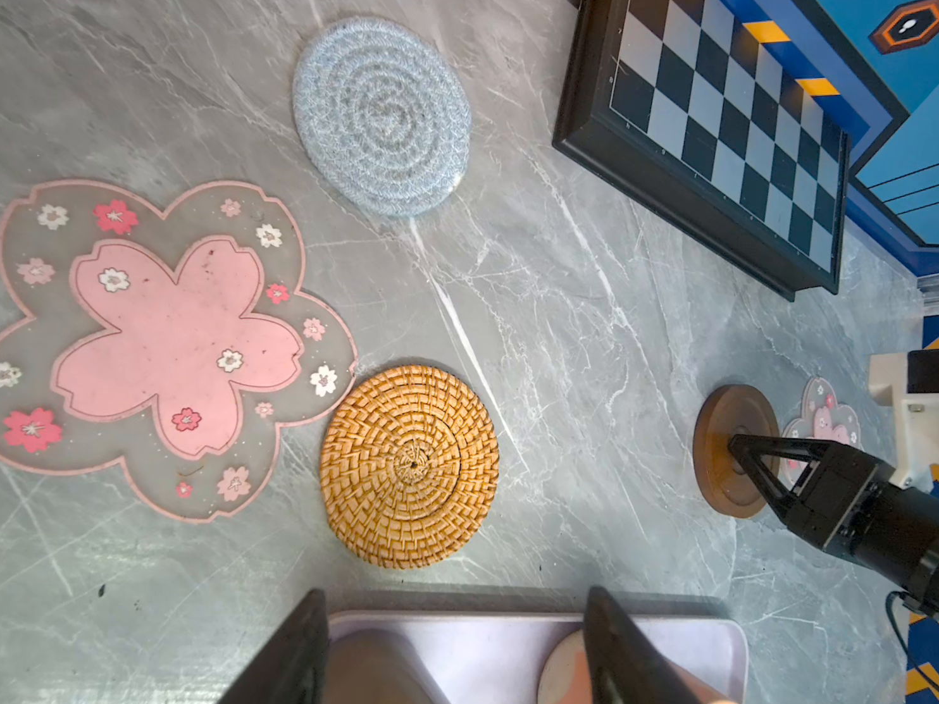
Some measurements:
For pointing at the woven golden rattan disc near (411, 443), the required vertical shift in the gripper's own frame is down.
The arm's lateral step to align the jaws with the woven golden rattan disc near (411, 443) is 0.9 inches to the left.
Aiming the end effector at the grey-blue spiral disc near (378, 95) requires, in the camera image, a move up.
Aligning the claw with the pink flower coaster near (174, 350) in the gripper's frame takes 5.1 inches to the left and 0.2 inches up.
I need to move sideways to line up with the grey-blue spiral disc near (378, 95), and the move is 1.7 inches to the left.
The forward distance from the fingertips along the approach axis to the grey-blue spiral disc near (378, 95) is 9.0 inches.
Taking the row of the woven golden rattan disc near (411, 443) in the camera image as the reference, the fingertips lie below it.
